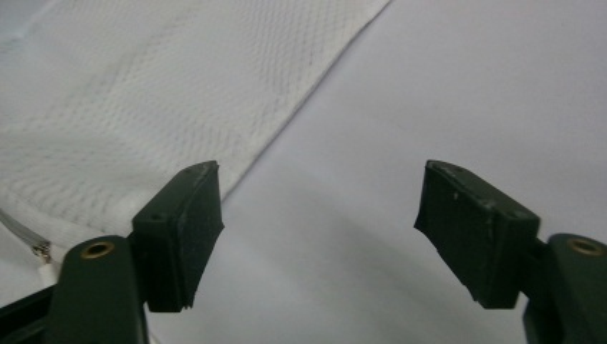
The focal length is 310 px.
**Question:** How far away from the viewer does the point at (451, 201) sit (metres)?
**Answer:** It's roughly 0.083 m from the lens.

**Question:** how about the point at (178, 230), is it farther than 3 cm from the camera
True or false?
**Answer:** True

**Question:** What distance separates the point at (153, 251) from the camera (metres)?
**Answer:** Depth: 0.068 m.

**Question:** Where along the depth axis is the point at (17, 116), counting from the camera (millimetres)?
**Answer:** The camera is 227 mm from the point at (17, 116).

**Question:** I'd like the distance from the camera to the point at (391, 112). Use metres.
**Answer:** The camera is 0.175 m from the point at (391, 112).

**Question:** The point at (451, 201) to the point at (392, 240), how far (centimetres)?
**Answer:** It's about 5.8 cm.

